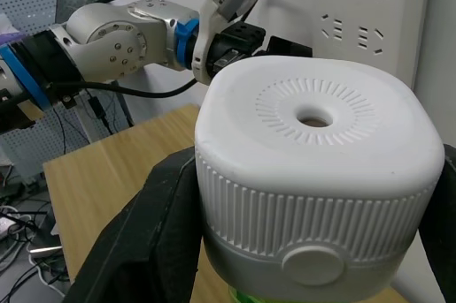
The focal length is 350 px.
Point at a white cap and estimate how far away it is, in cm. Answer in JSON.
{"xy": [314, 209], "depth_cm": 6.5}
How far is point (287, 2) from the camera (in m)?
0.346
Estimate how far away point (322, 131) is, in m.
0.078
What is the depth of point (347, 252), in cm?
7.0
